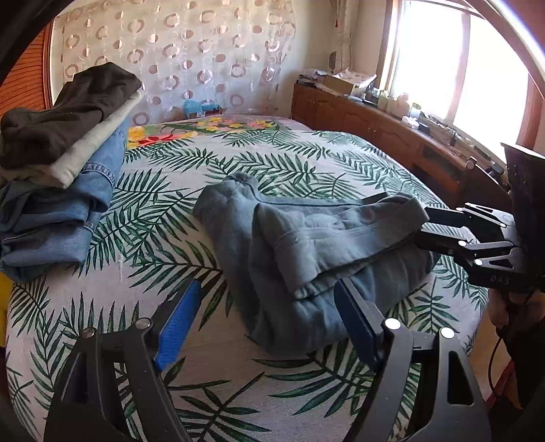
1. Tell me the distance from the viewpoint to the bed seen at column 217, row 159. It may not be in the frame, in which case answer 'none'.
I'd estimate 27.4 centimeters.
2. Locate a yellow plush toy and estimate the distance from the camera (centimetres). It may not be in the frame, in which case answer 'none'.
none
3. Where in the image do you see any pants, and how far from the camera (in centimetres)? It may not be in the frame, in which case answer 'none'.
column 307, row 244, 11.8 centimeters
4. Find the long wooden cabinet and give the pixel. It may not be in the frame, in which case answer 'none'.
column 381, row 125
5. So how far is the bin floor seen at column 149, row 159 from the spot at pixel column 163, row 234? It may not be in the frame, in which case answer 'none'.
none
